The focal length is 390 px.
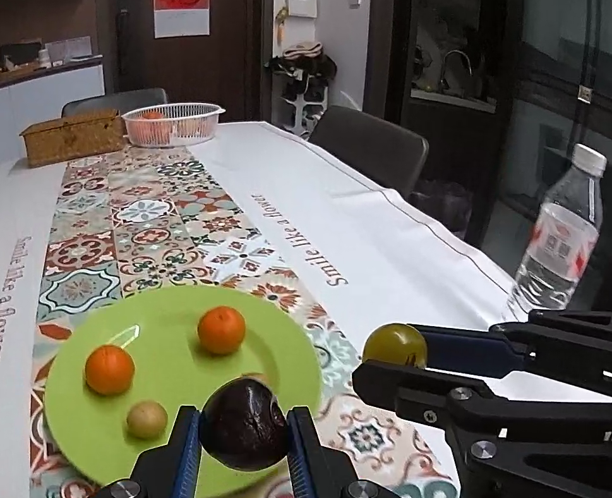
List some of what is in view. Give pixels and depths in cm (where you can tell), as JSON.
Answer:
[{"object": "patterned runner", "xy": [153, 218], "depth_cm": 53.6}, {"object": "white mesh basket", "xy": [172, 125]}, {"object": "green plate", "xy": [71, 395], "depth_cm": 23.8}]

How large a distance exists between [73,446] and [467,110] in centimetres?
259.3

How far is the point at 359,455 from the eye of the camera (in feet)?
0.81

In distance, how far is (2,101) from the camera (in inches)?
51.03

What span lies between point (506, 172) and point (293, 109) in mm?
1244

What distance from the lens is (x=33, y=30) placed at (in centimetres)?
140.0

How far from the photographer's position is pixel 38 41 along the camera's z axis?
1.44 meters

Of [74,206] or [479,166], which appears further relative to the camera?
[479,166]

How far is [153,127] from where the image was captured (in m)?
0.84

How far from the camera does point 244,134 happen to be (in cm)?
101.9

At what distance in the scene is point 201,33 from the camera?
2.04 metres

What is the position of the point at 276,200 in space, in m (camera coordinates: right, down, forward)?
(-0.045, -0.078, 0.623)

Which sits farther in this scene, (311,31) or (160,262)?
(311,31)

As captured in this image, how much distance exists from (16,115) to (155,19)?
38.80 inches

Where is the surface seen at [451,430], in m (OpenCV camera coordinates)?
(0.045, 0.051, 0.101)

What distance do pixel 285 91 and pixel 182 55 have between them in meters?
0.65

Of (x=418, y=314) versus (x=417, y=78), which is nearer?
(x=418, y=314)

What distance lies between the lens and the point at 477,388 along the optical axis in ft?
0.36
